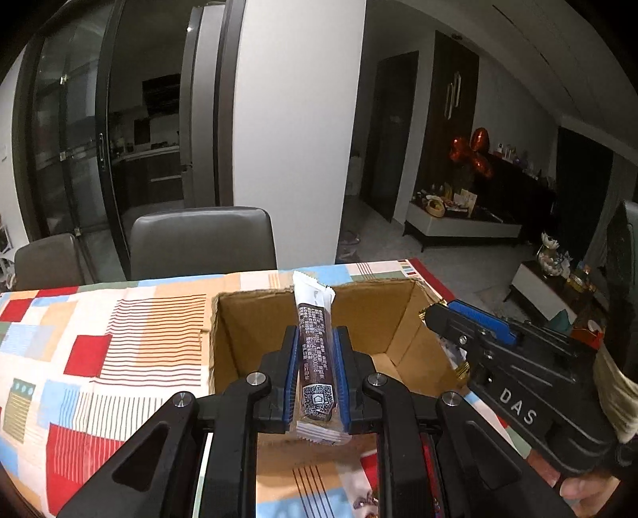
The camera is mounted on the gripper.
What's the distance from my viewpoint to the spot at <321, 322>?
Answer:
The depth is 0.13 m.
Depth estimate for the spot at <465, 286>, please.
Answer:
Maybe 1.81 m.
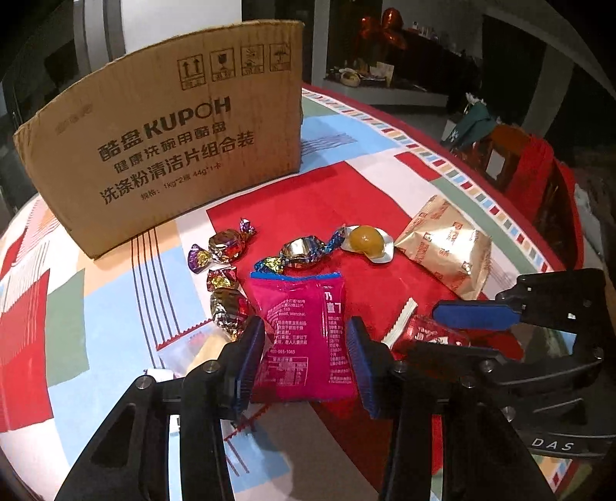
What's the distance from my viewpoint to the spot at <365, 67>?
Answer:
The depth is 1.81 m.
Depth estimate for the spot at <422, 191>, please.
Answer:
Maybe 0.22 m.
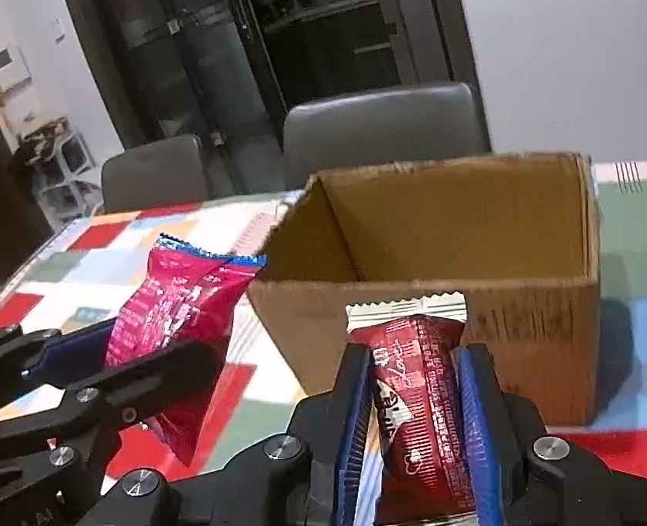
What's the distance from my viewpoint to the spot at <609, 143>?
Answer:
The depth is 1.21 m.
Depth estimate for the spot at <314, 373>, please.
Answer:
Maybe 0.37 m.
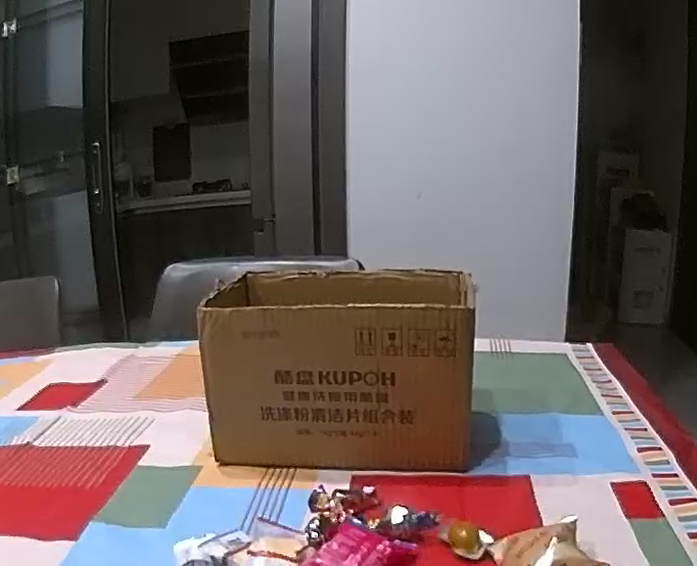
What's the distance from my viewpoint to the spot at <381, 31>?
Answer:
The depth is 1.56 m.
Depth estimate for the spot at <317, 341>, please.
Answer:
Maybe 0.51 m.
